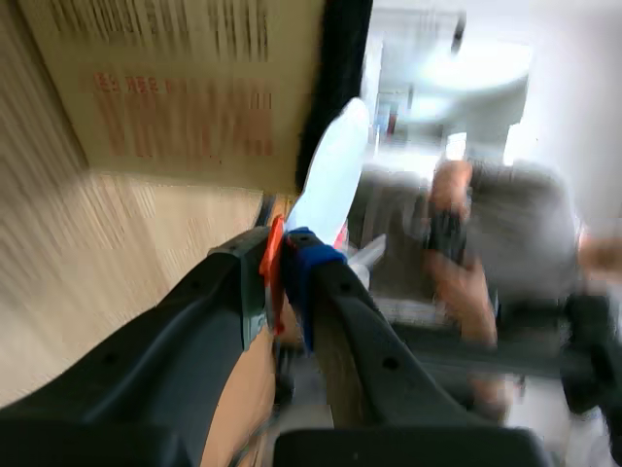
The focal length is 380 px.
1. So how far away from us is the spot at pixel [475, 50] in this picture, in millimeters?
2198
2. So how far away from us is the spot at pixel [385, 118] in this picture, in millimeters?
2397
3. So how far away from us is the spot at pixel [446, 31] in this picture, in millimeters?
2199
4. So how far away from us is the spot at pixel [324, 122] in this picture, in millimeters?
127
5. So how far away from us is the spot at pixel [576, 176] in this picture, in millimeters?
2225
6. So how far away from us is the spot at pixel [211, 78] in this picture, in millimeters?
125
